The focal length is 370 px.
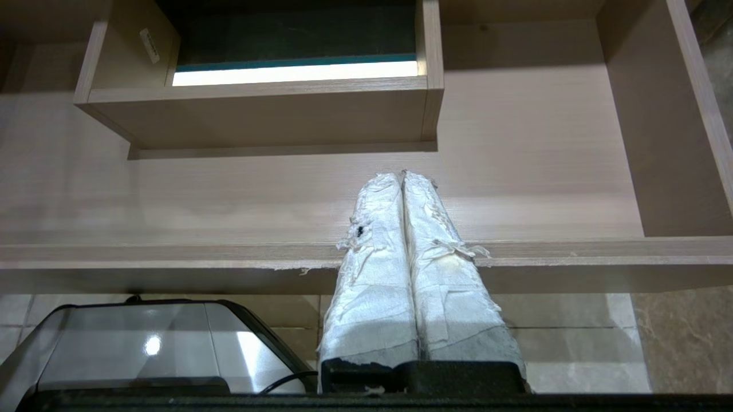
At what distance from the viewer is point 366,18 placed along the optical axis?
54.7 centimetres

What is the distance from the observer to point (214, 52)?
0.559 meters

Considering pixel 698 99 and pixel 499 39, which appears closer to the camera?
pixel 698 99

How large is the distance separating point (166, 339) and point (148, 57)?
1.231ft

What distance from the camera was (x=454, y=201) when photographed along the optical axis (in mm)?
438

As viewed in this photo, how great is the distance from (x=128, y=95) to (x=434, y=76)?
32.3cm

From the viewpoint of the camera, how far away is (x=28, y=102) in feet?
1.715

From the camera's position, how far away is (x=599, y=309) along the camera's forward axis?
60.9 cm

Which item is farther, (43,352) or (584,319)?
(584,319)

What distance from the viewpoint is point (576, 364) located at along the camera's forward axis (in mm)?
591

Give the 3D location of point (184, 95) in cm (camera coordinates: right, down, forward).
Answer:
(-19.3, -11.8, 38.5)

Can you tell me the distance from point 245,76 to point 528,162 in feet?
1.350

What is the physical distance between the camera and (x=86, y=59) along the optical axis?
0.425 metres

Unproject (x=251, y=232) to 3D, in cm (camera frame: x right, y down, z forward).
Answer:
(-13.9, 2.9, 43.9)

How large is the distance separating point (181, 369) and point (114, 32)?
1.356ft

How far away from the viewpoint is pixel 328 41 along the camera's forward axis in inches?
21.43

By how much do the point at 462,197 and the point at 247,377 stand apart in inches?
12.93

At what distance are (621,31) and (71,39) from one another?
74.2cm

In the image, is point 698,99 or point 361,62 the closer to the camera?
point 698,99

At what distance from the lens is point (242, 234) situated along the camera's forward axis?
43.9 cm

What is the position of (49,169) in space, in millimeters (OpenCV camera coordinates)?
(-425, -53, 489)
